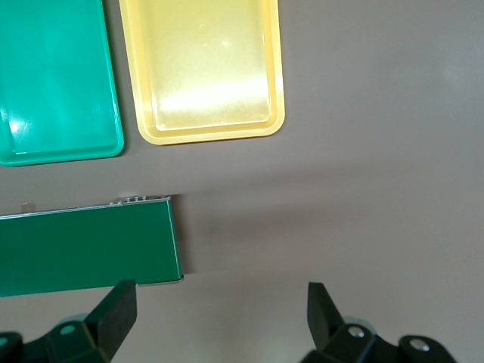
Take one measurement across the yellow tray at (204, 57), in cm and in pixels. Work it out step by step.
Actual size: about 26.3 cm
Opposite edges: (130, 73), (281, 62)
Size in the image = sqrt((281 - 130)^2 + (73 - 62)^2) = 151 px
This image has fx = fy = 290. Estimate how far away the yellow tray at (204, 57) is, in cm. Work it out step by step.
Depth = focal length * actual size / size in the image = 290 * 26.3 / 151 = 50.5 cm
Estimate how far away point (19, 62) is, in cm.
53.1
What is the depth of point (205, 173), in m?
0.565
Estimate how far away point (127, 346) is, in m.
0.636
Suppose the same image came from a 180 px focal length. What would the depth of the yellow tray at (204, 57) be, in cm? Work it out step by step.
Depth = focal length * actual size / size in the image = 180 * 26.3 / 151 = 31.4 cm
